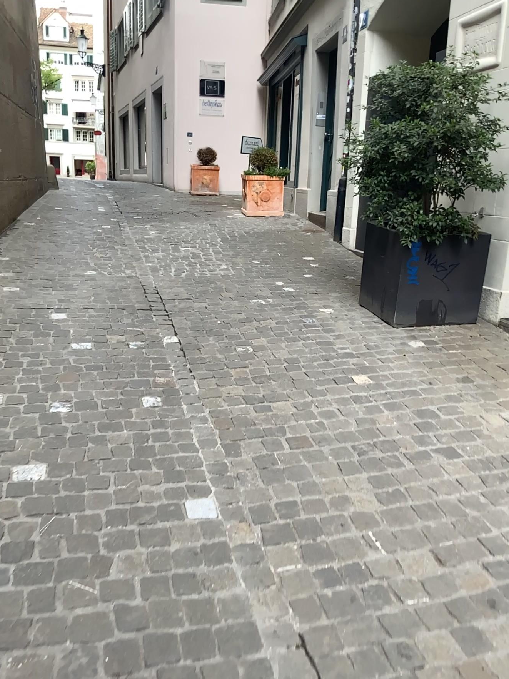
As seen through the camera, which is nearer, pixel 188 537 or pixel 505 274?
pixel 188 537

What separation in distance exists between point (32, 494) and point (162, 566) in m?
0.58

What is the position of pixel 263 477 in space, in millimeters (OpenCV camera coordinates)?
(34, 527, 2354)

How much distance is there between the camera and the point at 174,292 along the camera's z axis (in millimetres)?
4688

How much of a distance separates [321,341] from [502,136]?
178 centimetres

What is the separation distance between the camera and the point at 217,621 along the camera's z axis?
5.51ft

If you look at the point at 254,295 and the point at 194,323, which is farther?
the point at 254,295

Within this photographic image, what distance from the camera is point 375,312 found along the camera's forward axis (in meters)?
4.14

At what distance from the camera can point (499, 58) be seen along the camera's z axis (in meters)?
3.94

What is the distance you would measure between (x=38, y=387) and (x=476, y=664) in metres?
2.18

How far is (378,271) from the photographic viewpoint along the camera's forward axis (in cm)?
408

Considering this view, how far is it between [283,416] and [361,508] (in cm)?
73

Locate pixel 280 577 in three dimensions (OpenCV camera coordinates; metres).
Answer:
(0.08, 0.72, 1.85)

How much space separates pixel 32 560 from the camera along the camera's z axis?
1825 mm

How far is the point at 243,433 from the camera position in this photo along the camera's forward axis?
8.71ft

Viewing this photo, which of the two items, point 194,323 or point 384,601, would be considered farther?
point 194,323

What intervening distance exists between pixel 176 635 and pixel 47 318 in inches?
105

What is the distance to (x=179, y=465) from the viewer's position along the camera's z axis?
7.88 feet

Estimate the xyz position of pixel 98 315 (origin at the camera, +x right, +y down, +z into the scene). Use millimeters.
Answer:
(-1015, -158, 4011)

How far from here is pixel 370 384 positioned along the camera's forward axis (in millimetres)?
3130

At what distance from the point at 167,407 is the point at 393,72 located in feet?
8.72

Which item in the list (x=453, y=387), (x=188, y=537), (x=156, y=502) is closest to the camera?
(x=188, y=537)

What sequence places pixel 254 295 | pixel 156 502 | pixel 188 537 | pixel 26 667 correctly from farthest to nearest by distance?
pixel 254 295 → pixel 156 502 → pixel 188 537 → pixel 26 667
